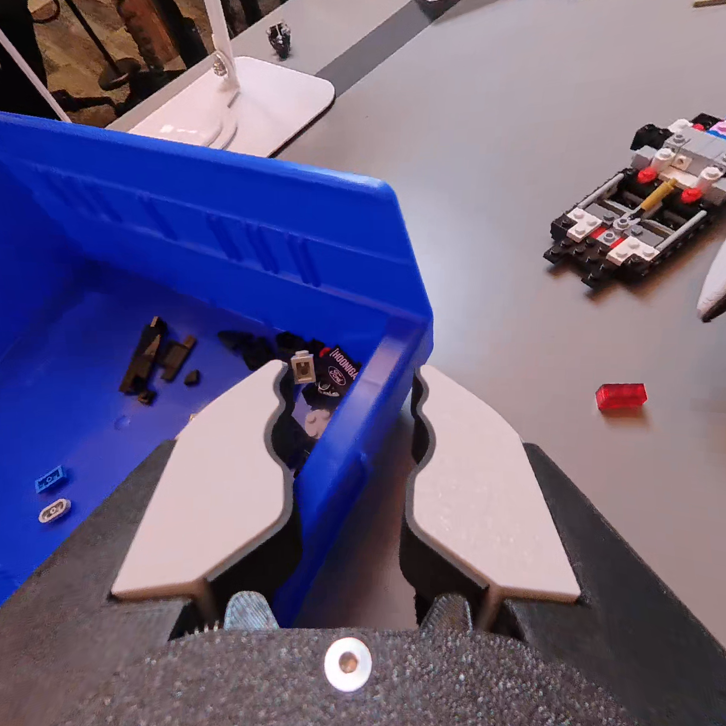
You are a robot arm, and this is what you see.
How far is point (311,183) from where the picture was taken? Answer in metres. Return JSON.
Answer: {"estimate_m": 0.133}
From where this photo was taken, how far away is the small grey brick at (302,366)? Answer in metres. Return JSON.
Answer: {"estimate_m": 0.200}
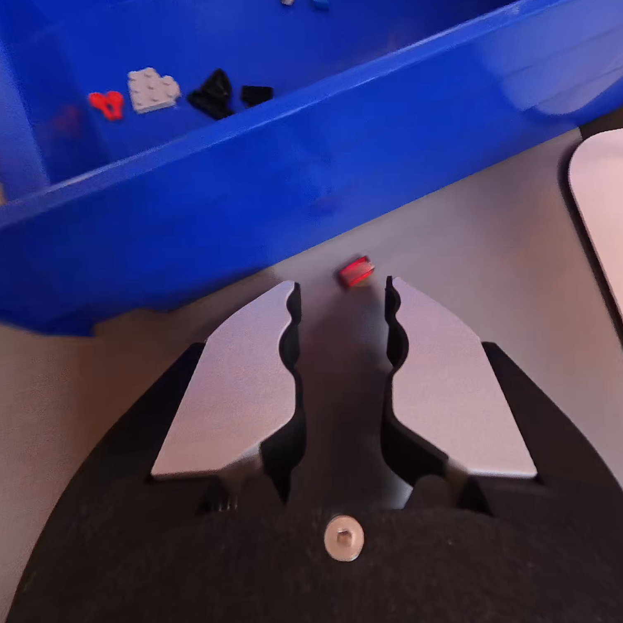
How far is the small red brick at (355,271) from where the picture was taken? Answer in metres. Return JSON.
Answer: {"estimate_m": 0.155}
From where this photo was taken, how far away is the blue bin at (247,173)? Answer in metres. Return JSON.
Answer: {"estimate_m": 0.079}
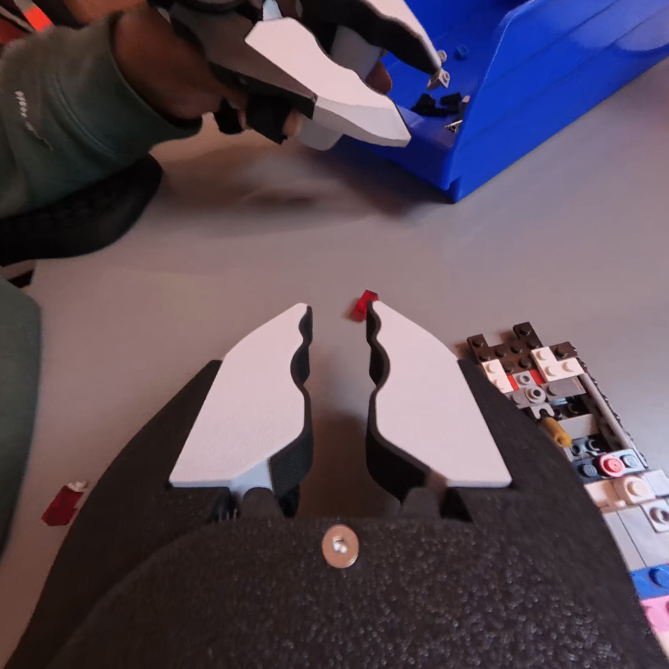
How far is the partly built brick car at (573,418) from where the picture was taken? Answer in metres. Return JSON.
Answer: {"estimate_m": 0.135}
From where this photo was taken, how far away is point (363,266)? Answer in metres. Return JSON.
Answer: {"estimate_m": 0.206}
